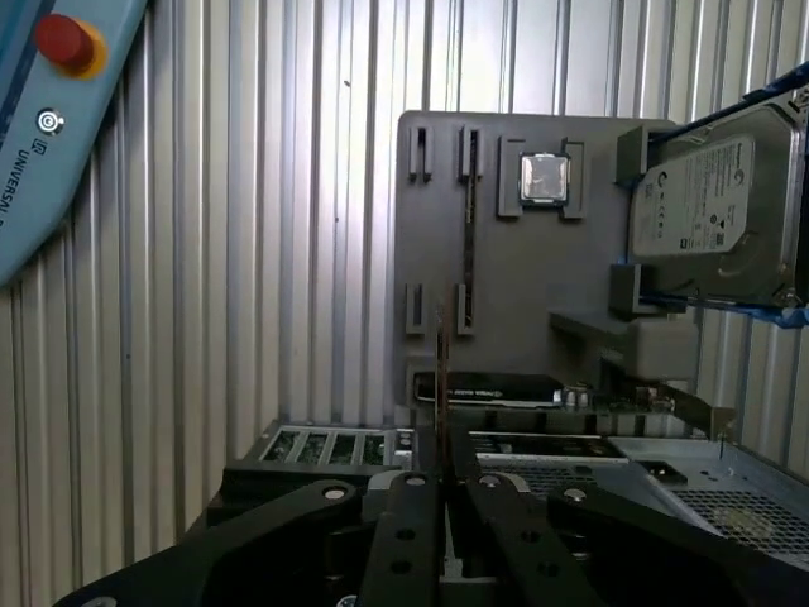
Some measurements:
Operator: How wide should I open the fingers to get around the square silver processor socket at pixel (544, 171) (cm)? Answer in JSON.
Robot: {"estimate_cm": 3.3}
